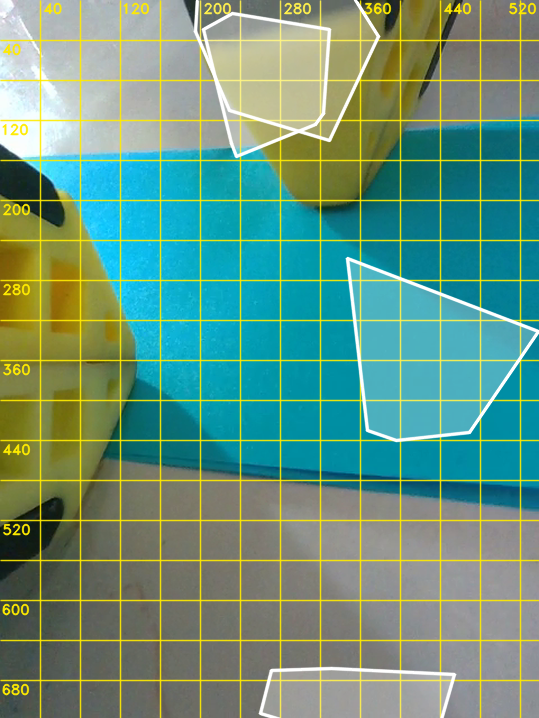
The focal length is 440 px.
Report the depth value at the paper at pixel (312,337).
88 mm
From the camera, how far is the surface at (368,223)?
104 mm
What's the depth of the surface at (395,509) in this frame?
68 mm
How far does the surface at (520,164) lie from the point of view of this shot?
106 mm
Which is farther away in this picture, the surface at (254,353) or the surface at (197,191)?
The surface at (197,191)
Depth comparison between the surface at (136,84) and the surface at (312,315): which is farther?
The surface at (136,84)
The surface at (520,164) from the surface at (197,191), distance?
83 mm
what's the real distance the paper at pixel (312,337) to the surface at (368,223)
35 mm
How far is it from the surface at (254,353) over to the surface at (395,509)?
39 mm
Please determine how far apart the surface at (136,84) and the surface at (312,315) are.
142 mm
